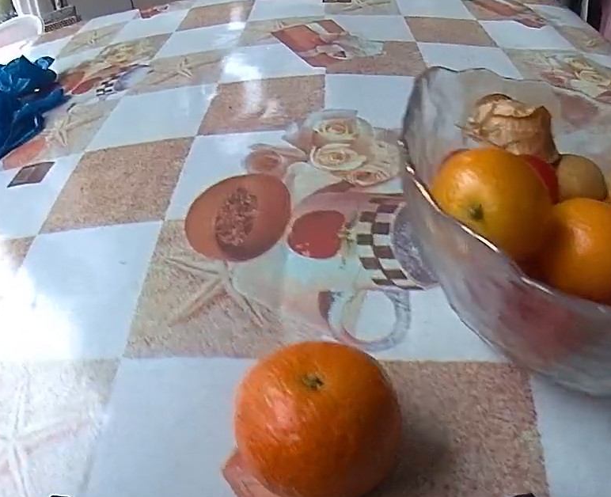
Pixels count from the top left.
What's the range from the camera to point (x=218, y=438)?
about 12.3 cm
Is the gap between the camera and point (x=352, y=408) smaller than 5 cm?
nope
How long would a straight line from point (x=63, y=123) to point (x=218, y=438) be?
about 24.4 cm
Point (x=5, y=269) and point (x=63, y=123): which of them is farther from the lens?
point (x=63, y=123)
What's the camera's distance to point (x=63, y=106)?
about 30.0 cm
